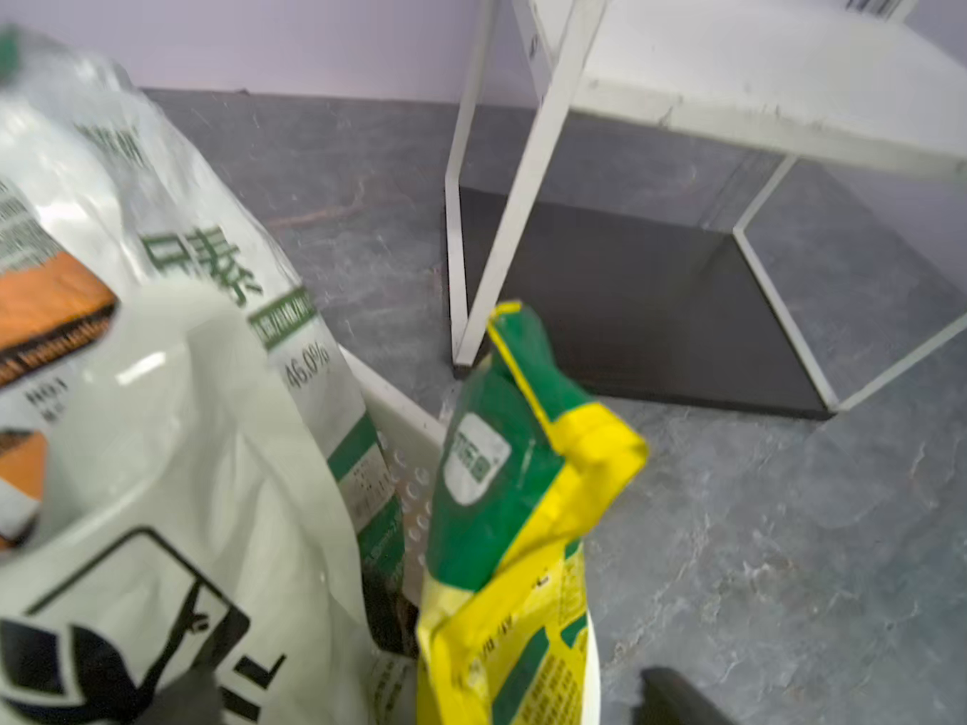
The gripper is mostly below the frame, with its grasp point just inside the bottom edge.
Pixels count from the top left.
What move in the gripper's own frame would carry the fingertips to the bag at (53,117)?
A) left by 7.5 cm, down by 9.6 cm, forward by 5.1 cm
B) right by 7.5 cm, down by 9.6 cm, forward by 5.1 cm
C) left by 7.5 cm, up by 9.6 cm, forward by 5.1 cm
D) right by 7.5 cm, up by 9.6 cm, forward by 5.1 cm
C
